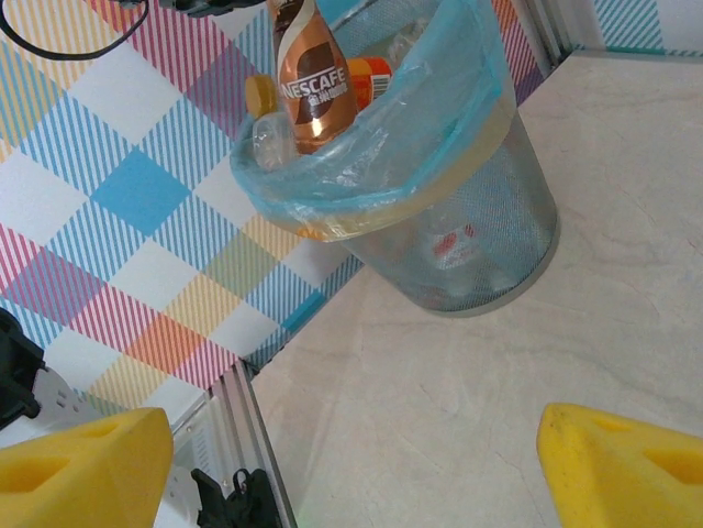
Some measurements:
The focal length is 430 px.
1. Between the spot at pixel (365,442) and the spot at pixel (243,424), what's the distance, in centimetres?
23.1
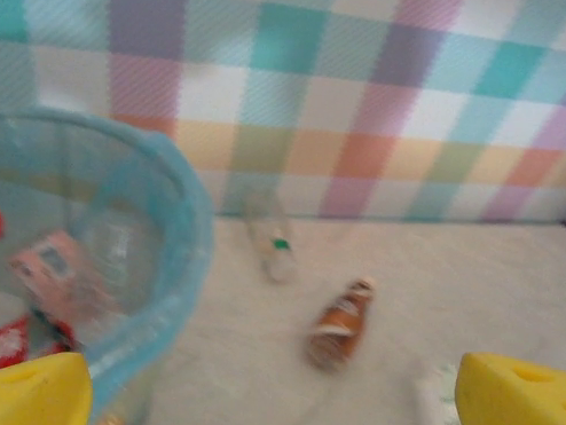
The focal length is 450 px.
2. Between the spot at pixel (214,298) and the spot at pixel (293,203), what's the distance, in centimetres?
23.9
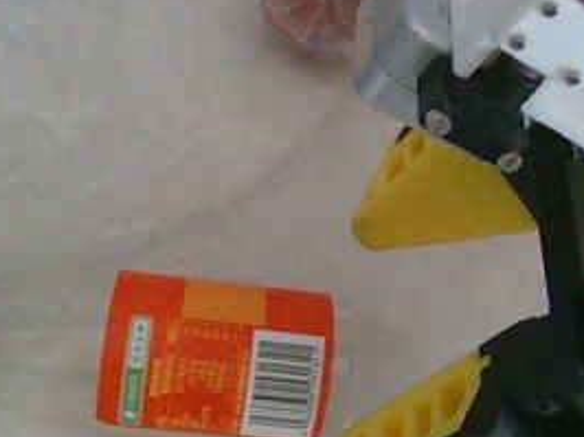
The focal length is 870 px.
3. Between the spot at pixel (525,277) and the spot at pixel (66,198), what's the distance, in centimetres?
20.5
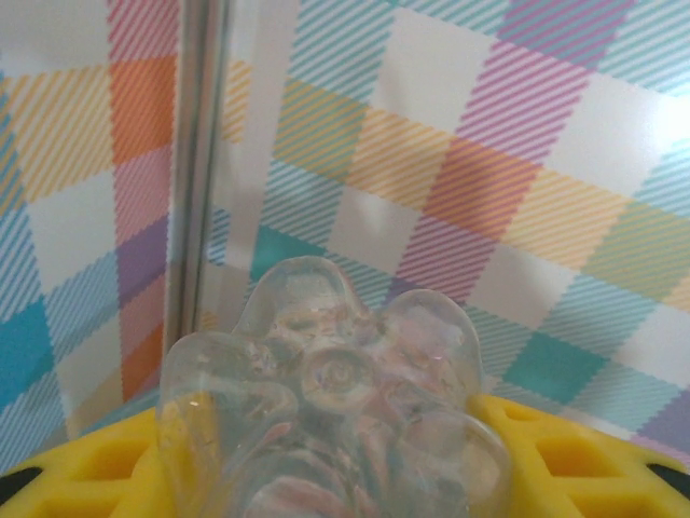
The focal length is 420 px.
4. Between the spot at pixel (135,245) and the spot at pixel (534,329), what's the distance, in centimetres?
45.6
